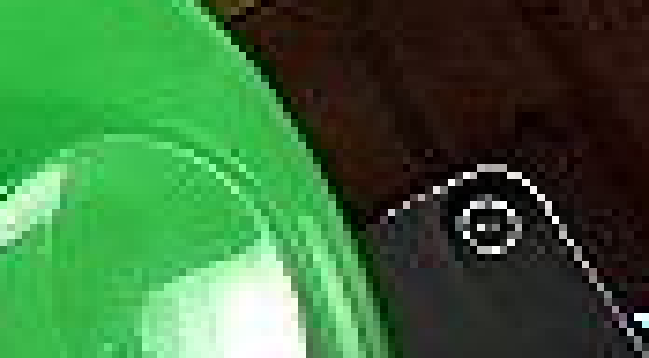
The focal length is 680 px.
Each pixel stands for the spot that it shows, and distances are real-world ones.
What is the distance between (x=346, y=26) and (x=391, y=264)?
1.350 feet

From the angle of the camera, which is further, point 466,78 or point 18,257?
point 466,78

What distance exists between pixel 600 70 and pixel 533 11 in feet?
0.36

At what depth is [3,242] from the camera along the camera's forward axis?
0.597 ft

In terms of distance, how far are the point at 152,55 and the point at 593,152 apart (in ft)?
2.81

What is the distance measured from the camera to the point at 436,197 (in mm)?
692

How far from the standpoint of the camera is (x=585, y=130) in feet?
2.95

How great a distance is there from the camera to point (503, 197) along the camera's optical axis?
660 mm

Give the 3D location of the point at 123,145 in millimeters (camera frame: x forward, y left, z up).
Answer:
(168, 51, 9)

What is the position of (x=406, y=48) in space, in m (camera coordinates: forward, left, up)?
(0.959, -0.114, 0.185)

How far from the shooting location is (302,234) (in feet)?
0.33

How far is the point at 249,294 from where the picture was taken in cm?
16.3

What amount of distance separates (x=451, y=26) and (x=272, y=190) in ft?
2.81

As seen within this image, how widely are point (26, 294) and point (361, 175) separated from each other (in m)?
0.86

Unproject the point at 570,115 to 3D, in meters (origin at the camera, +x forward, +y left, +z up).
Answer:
(0.900, -0.313, 0.083)

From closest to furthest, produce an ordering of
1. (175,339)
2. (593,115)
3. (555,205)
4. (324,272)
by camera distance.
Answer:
(324,272) → (175,339) → (555,205) → (593,115)

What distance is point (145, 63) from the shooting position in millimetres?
136

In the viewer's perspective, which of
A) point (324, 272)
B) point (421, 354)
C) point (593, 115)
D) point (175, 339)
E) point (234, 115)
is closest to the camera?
point (324, 272)

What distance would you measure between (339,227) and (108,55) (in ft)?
0.24

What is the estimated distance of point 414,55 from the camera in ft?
3.14

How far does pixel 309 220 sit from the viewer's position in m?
0.10

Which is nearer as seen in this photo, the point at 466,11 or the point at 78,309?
the point at 78,309
